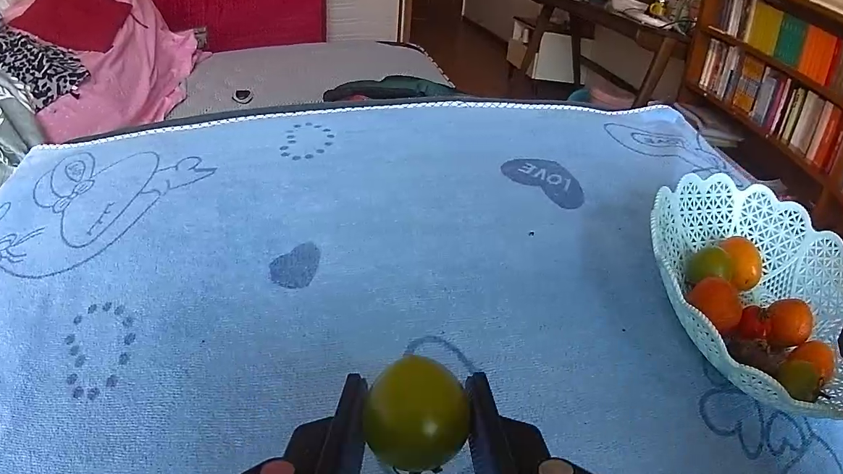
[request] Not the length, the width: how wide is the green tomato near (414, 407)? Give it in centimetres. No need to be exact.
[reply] 3 cm
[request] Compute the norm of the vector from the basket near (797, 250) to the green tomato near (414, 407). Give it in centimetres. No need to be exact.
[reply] 36 cm
